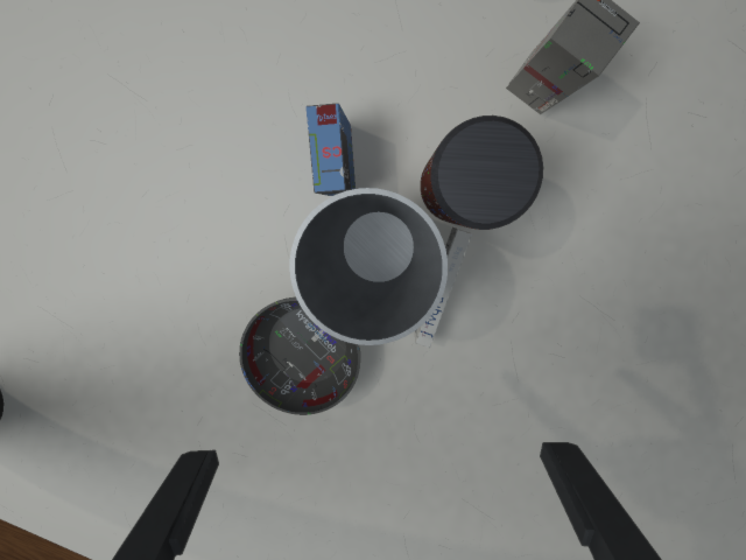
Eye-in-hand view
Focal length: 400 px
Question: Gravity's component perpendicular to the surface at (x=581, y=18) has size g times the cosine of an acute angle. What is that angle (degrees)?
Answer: 0

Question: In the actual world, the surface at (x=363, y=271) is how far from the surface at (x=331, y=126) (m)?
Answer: 0.135

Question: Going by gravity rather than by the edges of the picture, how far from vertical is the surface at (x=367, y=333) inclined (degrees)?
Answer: 0

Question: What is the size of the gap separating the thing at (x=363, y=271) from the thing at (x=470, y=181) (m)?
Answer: 0.010

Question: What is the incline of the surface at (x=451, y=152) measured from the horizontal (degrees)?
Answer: 1

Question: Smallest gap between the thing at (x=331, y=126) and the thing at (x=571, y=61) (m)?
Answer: 0.134

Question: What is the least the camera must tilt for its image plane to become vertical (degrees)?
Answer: 79

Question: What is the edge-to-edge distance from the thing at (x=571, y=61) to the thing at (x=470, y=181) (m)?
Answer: 0.053

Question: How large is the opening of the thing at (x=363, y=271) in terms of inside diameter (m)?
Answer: 0.086

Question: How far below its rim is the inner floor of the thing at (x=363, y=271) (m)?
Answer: 0.134

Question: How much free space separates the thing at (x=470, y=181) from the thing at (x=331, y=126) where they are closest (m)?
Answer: 0.057

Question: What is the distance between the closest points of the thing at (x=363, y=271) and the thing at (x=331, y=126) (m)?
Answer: 0.007

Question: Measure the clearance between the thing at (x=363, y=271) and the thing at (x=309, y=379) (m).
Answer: 0.020

